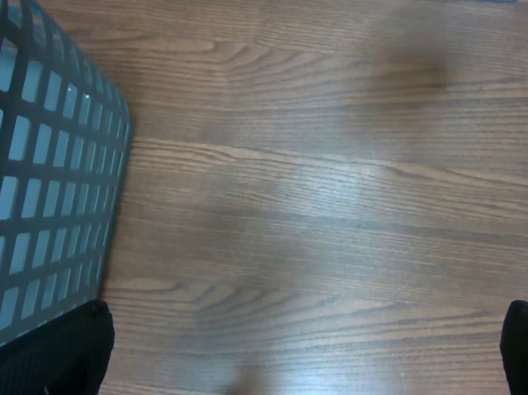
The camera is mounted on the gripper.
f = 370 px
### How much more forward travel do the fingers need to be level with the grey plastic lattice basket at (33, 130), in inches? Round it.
6in.

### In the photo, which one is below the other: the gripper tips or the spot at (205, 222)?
The gripper tips.

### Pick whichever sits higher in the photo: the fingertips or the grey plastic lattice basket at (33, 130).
The grey plastic lattice basket at (33, 130).

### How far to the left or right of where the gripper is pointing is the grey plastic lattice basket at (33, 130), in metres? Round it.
Left: 0.17m.

